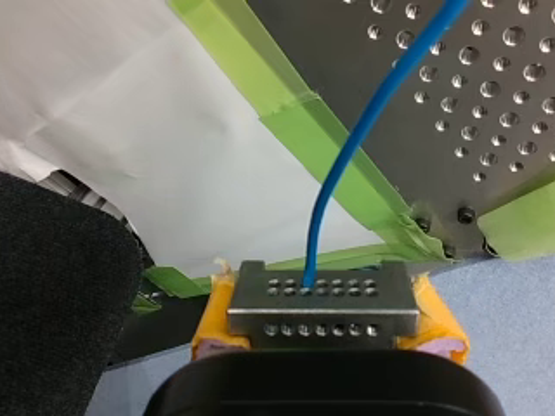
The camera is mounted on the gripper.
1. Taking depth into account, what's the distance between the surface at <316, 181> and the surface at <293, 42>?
The distance separating the surface at <316, 181> and the surface at <293, 42> is roughly 3.9 in.
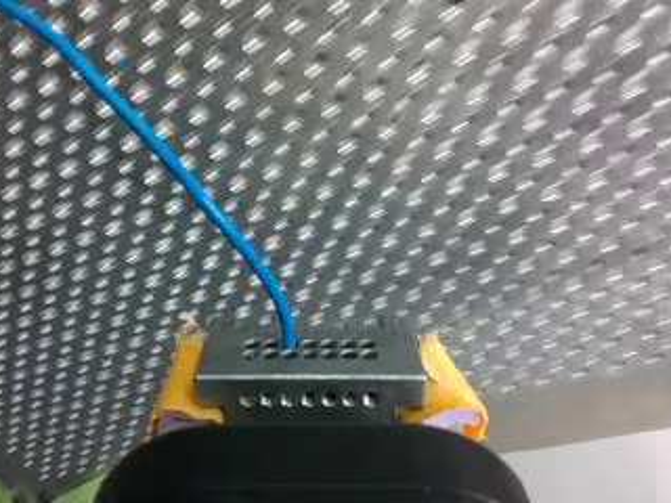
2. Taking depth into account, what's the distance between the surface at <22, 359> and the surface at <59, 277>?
The distance separating the surface at <22, 359> and the surface at <59, 277> is roughly 3.6 in.
